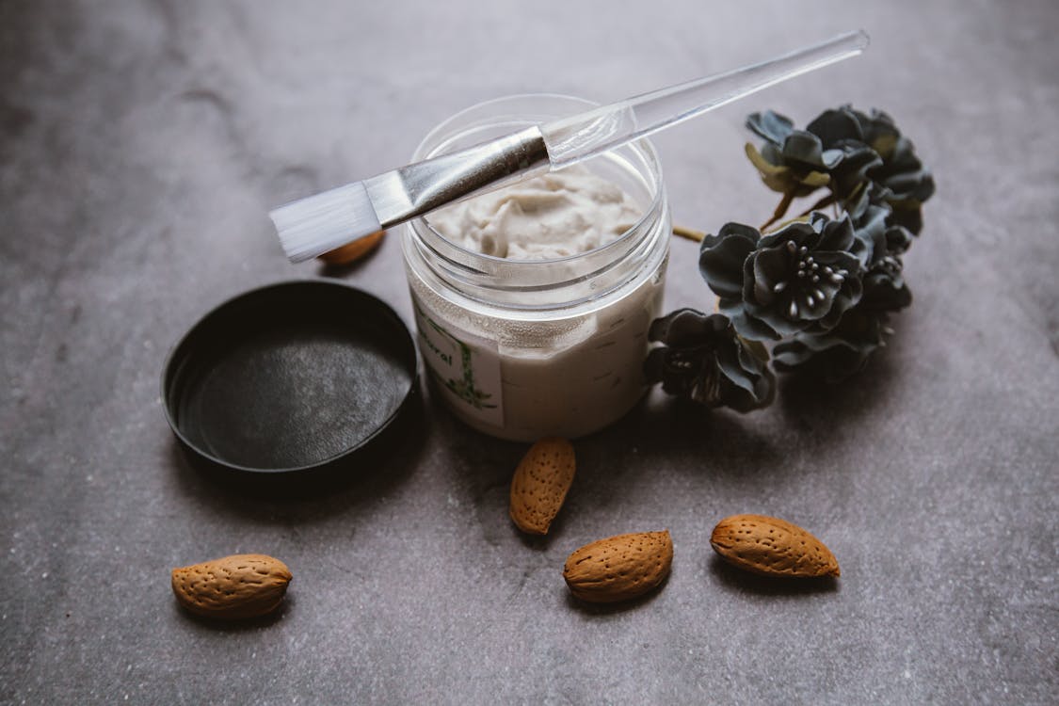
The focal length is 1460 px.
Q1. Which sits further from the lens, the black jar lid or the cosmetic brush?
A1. the black jar lid

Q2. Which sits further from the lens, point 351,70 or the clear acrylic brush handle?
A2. point 351,70

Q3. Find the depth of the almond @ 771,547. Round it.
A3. 14 inches

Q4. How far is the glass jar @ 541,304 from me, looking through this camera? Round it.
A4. 14 inches

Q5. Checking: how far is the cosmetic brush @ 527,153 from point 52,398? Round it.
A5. 6 inches

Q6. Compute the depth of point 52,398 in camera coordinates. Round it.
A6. 16 inches

